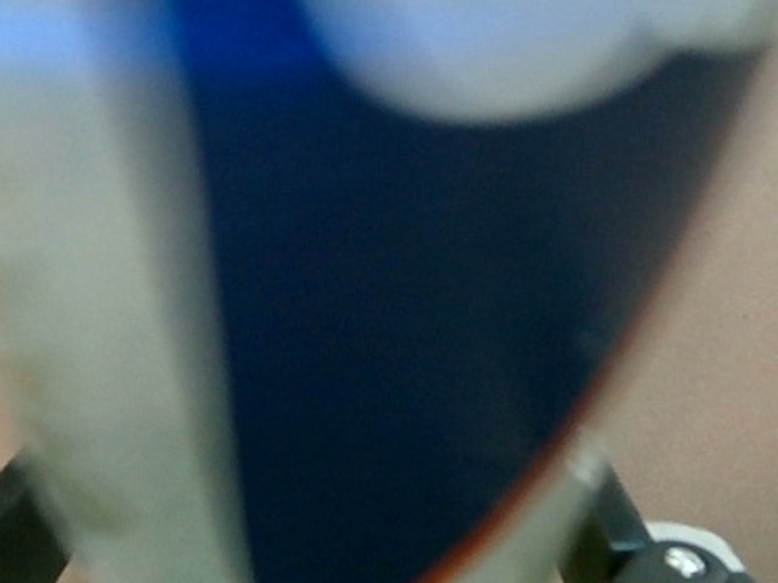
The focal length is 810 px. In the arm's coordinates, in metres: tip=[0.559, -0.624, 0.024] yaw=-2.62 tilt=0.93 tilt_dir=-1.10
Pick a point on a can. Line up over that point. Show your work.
Can: at (385, 249)
Going straight down, the gripper lands at: (319, 478)
Error right in the picture ≈ 0.011 m
Error up in the picture ≈ 0.019 m
Picture right, in the arm's axes = (cos(yaw), sin(yaw)) = (cos(-2.62), sin(-2.62)) = (-0.867, -0.498)
Picture up, in the arm's axes = (-sin(yaw), cos(yaw)) = (0.498, -0.867)
Move = error right · picture right + error up · picture up = 0.011 · (-0.867, -0.498) + 0.019 · (0.498, -0.867) = (0.000, -0.022) m
New position = tip + move = (0.559, -0.624) + (0.000, -0.022) = (0.559, -0.646) m
Distance to move = √(0.000² + (-0.022)²) = 0.022 m
Lined up before the move (within 0.02 m)? 0.022 ≥ 0.02, so no
